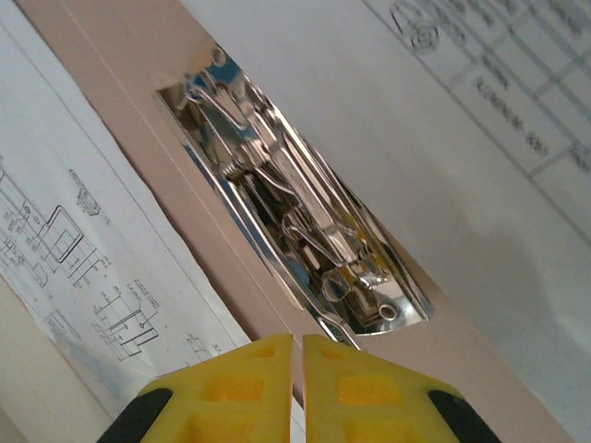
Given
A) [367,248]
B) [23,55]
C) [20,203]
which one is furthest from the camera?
[20,203]

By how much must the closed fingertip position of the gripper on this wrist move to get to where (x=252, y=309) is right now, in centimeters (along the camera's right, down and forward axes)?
(-1.8, 0.1, 5.0)

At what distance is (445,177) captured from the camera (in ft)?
0.28

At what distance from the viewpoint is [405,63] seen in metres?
0.08

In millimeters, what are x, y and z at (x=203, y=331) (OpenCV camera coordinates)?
(-42, 51, 168)

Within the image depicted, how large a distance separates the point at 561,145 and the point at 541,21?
0.078 feet

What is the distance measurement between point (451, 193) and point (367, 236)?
0.03 meters

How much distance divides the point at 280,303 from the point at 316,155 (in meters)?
0.06

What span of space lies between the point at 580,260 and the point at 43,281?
28.9 cm

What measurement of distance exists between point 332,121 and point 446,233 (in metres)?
0.04

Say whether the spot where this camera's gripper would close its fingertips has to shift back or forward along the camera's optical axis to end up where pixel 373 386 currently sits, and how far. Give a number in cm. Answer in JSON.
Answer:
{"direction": "back", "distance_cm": 2.3}

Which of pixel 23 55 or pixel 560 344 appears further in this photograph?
pixel 23 55

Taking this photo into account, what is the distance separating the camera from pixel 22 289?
27.4 centimetres

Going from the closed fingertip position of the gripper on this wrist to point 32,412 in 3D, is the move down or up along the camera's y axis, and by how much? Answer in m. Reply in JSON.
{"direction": "down", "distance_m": 0.195}

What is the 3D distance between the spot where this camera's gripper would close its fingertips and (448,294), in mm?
43

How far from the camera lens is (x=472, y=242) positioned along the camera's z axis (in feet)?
0.29

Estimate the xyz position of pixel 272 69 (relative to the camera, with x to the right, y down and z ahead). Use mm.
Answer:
(-6, -41, 97)

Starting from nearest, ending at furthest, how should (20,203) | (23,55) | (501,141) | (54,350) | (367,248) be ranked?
(501,141), (367,248), (23,55), (20,203), (54,350)

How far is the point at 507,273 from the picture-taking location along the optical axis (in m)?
0.09

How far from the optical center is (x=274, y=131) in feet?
0.34

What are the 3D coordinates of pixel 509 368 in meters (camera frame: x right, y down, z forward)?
(0.059, 0.040, 0.098)

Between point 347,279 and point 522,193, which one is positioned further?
point 347,279

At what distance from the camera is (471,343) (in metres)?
0.10

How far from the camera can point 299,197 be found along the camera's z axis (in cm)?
10.8

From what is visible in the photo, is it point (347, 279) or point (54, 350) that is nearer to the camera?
point (347, 279)

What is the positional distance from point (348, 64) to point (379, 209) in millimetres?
37

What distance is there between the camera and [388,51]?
8.1 centimetres
